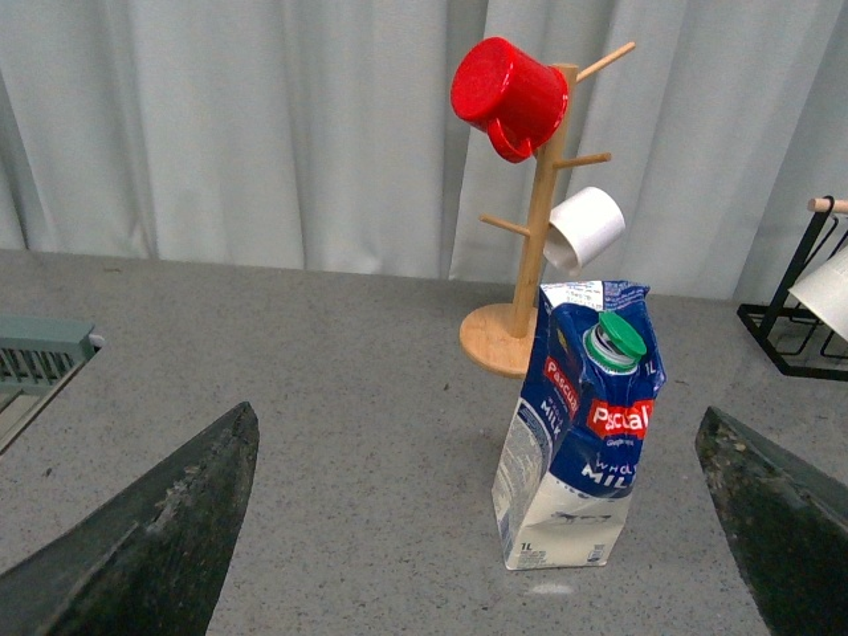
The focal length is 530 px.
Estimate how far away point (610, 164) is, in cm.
61.4
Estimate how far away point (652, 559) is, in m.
0.385
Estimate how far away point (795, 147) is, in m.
0.622
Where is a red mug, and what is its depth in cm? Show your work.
Location: (510, 96)
Edge pixels: (466, 55), (551, 133)
Span in pixels = √((551 − 466)² + (133 − 55)²) = 115 px
Physical span ≈ 9.1 cm
Depth = focal length × physical span ÷ span in pixels = 530 × 9.1 ÷ 115 = 41.9 cm
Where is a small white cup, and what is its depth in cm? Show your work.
Location: (587, 221)
Edge pixels: (547, 258), (612, 199)
Span in pixels = √((612 − 547)² + (258 − 199)²) = 88 px
Physical span ≈ 8.6 cm
Depth = focal length × physical span ÷ span in pixels = 530 × 8.6 ÷ 88 = 51.8 cm
